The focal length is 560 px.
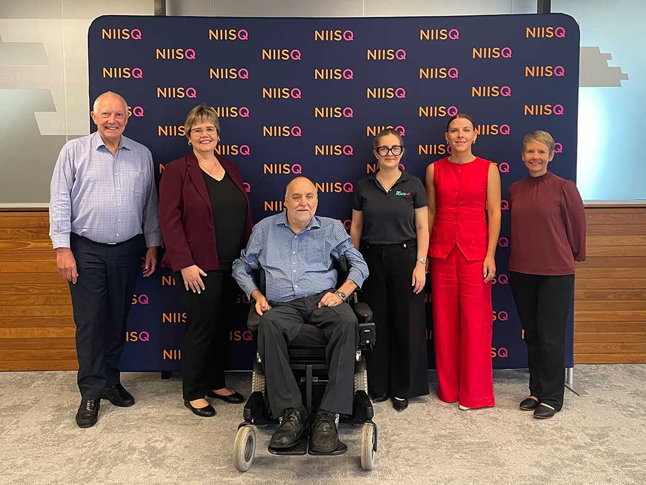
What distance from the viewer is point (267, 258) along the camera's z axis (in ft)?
10.0

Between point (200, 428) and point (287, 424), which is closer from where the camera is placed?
point (287, 424)

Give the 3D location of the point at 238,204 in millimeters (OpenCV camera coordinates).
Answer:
(-486, -220, 3254)

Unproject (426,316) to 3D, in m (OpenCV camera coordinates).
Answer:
(0.68, 0.49, 3.72)

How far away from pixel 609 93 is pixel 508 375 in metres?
2.26

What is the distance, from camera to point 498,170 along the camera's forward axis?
354cm

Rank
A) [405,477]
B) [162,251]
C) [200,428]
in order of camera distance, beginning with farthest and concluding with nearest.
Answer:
[162,251]
[200,428]
[405,477]

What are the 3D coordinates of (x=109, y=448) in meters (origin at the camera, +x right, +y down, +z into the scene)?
(-1.08, 1.04, 2.84)

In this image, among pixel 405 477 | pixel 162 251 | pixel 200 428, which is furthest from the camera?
pixel 162 251

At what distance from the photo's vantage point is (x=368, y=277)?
3381 millimetres

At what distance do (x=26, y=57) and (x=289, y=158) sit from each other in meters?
2.25

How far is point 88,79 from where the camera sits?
3.97m

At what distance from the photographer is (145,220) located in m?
3.38

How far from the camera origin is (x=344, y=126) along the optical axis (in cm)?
362

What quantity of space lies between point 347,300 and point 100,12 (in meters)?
2.99

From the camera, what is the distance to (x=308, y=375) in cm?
270

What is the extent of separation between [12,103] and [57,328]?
5.65 ft

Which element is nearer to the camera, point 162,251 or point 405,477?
point 405,477

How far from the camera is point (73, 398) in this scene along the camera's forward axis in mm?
3561

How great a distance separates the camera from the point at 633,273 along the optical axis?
4.17 m

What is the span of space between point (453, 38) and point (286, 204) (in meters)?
1.56

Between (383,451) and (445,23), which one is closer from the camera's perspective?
(383,451)

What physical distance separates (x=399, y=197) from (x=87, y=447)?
2.13 m
